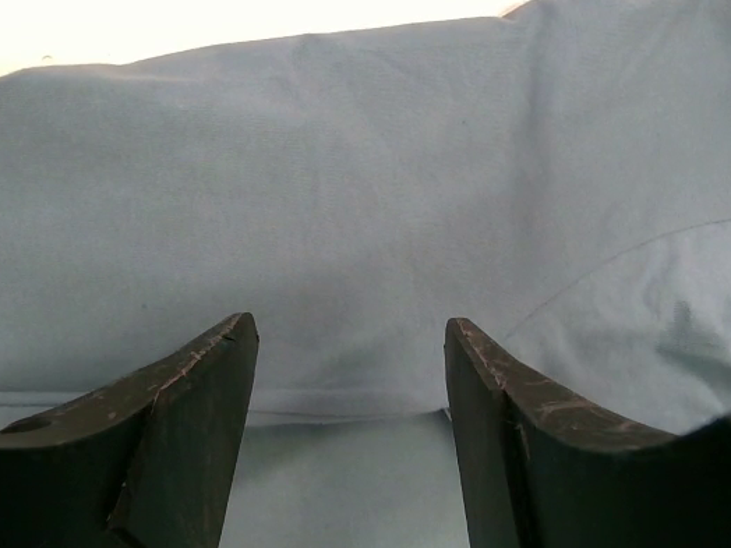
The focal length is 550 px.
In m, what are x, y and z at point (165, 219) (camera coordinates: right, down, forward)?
(-0.069, -0.019, 0.187)

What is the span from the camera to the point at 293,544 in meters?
0.193

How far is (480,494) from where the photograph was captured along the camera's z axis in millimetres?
103

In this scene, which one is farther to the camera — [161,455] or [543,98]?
[543,98]

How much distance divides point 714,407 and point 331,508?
0.187 metres

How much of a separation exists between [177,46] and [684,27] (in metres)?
0.241

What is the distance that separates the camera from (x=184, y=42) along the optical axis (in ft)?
0.640

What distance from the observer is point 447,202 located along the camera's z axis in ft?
0.722

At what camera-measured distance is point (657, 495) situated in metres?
0.046

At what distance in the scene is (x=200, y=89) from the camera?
19.3 cm

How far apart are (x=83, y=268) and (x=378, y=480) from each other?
0.419 feet

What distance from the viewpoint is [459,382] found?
125mm

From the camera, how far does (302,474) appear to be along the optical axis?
196 mm

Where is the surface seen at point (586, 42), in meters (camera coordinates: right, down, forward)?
(0.101, -0.106, 0.248)

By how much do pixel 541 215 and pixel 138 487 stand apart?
197mm

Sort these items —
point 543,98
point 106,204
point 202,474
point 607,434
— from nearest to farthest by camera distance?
point 607,434, point 202,474, point 106,204, point 543,98

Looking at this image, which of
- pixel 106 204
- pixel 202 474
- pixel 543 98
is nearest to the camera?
pixel 202 474

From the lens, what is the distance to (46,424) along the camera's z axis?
0.076 meters

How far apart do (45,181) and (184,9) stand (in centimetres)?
7.9

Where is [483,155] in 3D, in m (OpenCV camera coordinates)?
(0.049, -0.049, 0.227)

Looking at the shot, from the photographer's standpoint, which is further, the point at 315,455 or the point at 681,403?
the point at 681,403

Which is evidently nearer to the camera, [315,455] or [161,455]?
[161,455]

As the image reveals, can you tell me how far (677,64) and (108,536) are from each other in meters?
0.300
